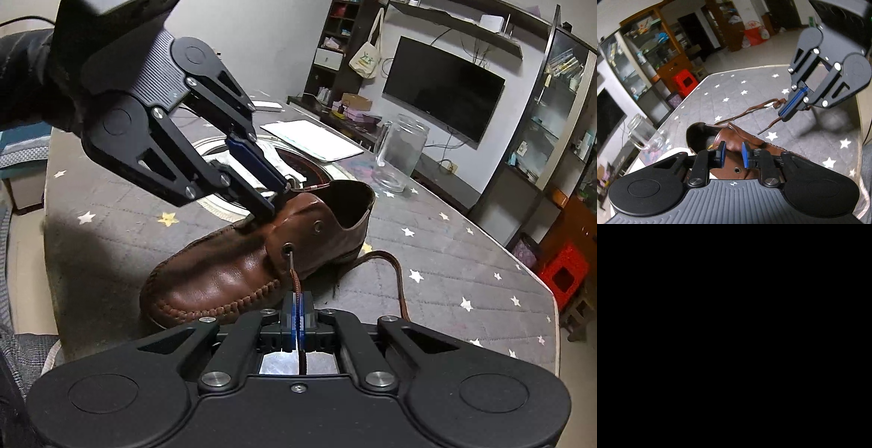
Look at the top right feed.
For the jar at column 643, row 132 versus the red stool at column 684, row 84, the deeper object is the red stool.
Given the point at column 637, row 76 and the point at column 761, row 99, the farther one from the lens is the point at column 637, row 76.
Seen from the camera, the point at column 634, row 90 lies at a depth of 141.1 cm.
The estimated depth of the point at column 759, row 218 from the camera is 3.7 cm.
The point at column 753, row 99 lies at roughly 32.1 cm from the camera.
The camera is separated from the point at column 796, row 165 by 7.5 cm.
